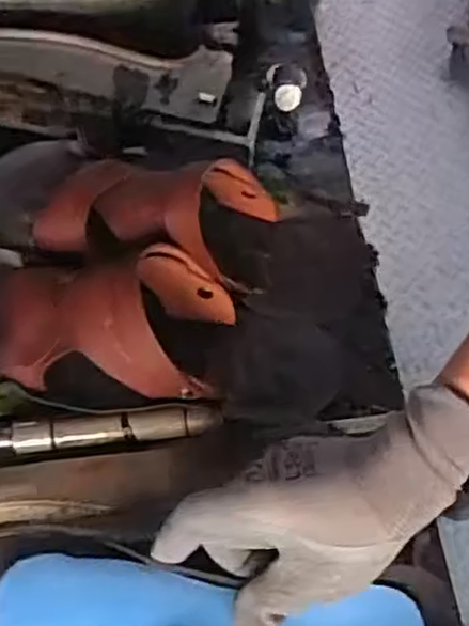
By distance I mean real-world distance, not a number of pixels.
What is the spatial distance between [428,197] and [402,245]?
159mm

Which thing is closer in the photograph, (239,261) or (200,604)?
(200,604)

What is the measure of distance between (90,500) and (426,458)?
207 millimetres

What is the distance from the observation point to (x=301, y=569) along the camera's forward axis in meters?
0.367

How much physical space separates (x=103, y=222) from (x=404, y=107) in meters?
1.458

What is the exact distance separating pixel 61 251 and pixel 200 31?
487mm

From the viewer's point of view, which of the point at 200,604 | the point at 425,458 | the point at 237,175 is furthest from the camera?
the point at 237,175

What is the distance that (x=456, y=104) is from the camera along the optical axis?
177.4 cm

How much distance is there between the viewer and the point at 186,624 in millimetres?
394

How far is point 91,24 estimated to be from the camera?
0.833 meters

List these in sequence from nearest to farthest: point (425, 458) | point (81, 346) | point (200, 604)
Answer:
point (425, 458) → point (200, 604) → point (81, 346)

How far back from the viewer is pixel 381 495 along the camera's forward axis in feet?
1.197

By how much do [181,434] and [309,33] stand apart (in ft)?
2.059

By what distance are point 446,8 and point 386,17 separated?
0.519ft

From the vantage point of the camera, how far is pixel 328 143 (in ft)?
2.740

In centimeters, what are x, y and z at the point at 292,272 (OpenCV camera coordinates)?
(4.4, -3.0, 56.3)

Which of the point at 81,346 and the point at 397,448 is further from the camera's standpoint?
the point at 81,346

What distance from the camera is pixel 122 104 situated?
63.8cm

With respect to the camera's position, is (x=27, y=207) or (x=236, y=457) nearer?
(x=236, y=457)

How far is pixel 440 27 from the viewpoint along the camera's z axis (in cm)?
195.3

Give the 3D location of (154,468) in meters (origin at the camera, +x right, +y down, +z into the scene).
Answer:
(-0.050, 0.097, 0.457)

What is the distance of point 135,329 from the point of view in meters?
0.435

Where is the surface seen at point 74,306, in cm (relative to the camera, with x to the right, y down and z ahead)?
(-10.0, -0.4, 46.0)
